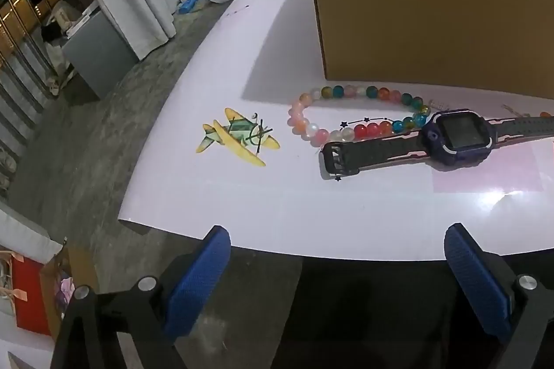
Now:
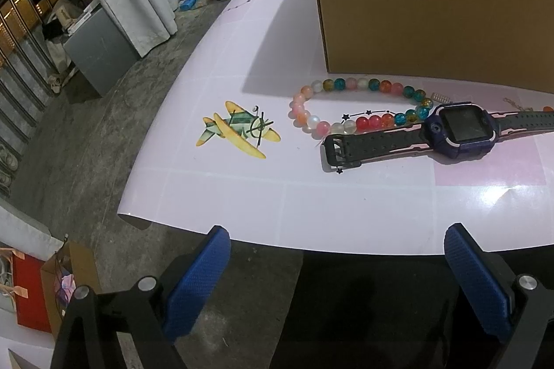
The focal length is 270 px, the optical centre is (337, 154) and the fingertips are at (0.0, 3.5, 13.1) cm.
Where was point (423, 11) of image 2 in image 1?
[420, 18]
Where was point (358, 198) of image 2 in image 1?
[356, 206]
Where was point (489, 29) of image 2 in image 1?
[487, 35]
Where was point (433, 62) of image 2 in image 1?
[431, 68]
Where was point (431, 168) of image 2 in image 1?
[429, 175]
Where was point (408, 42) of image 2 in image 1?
[405, 49]
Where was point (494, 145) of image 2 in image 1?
[490, 151]
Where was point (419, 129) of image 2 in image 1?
[417, 137]
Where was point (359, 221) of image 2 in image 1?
[357, 229]
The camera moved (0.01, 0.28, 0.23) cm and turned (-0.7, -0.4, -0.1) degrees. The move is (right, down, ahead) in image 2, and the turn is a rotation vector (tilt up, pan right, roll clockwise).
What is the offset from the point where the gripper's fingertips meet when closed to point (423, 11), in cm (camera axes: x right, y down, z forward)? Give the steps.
In image 1: (420, 18)
Lens distortion: too large to triangulate
Depth ~ 16.1 cm
Right of the camera ~ 5.9 cm
Down from the camera ~ -9.8 cm
From the fingertips = (right, down, depth) - fingertips = (5.9, -9.8, 16.1) - (0.0, 3.5, 13.1) = (5.9, -13.3, 3.0) cm
Would closing now pinch that exact spot? no
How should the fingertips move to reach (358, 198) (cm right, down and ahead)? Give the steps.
In image 1: (356, 206)
Lens distortion: small
Corrected for the turn = (356, 206) rotated by (0.7, 0.4, 0.1) degrees = (358, 203)
Parallax in y = 203 - 198 = 5 px, too small to triangulate
Depth ~ 17.0 cm
Right of the camera = (x - centre x) * depth / focal length = (358 - 337) * 17.0 / 270 = 1.3 cm
Down from the camera = (y - centre y) * depth / focal length = (198 - 154) * 17.0 / 270 = 2.8 cm
From the fingertips = (right, down, depth) - fingertips = (1.3, 2.8, 17.0) - (0.0, 3.5, 13.1) = (1.3, -0.7, 3.9) cm
Would closing now pinch that exact spot? no
